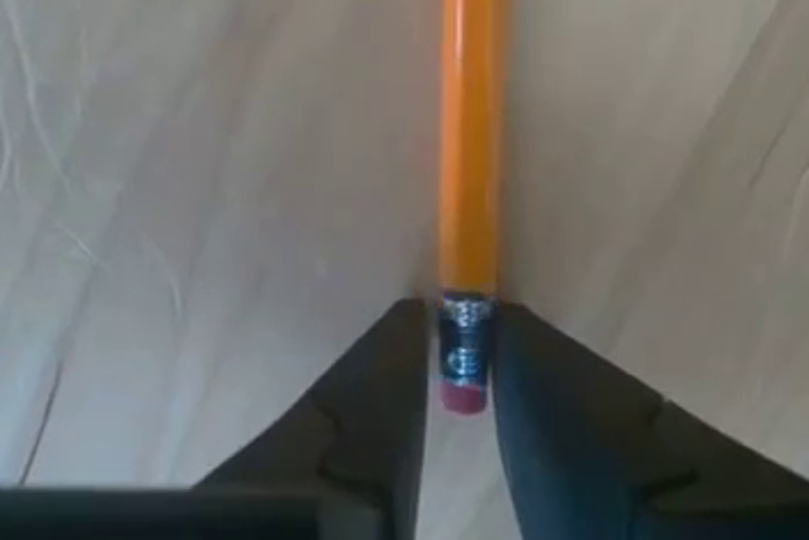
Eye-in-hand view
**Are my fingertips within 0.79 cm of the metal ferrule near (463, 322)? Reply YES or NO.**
NO

